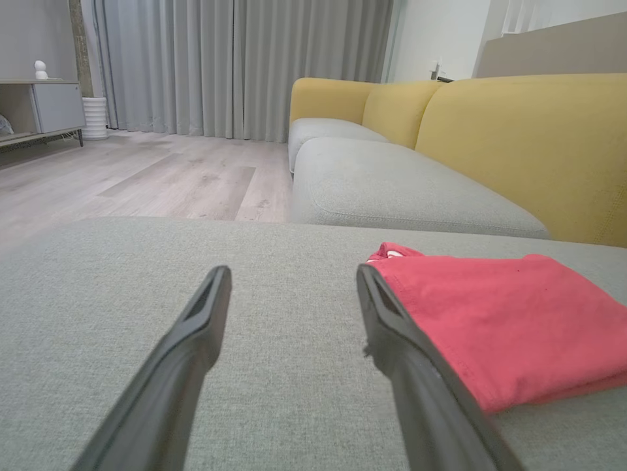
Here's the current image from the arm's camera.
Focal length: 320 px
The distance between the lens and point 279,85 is 345.7 centimetres.
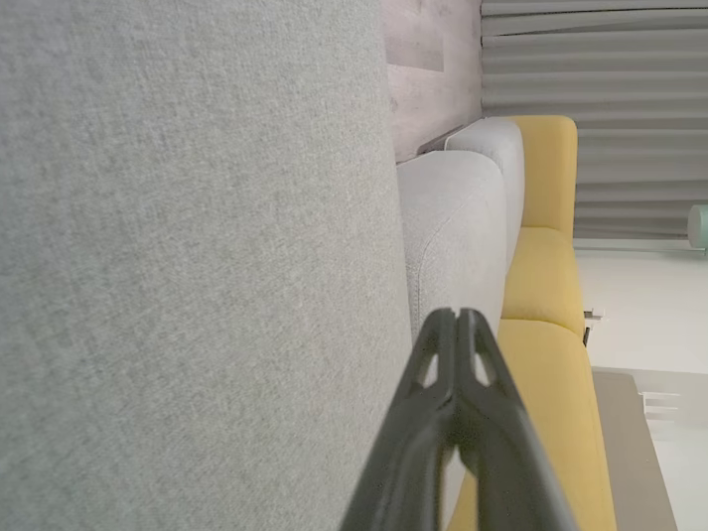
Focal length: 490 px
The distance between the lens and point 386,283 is 33.5 centimetres.
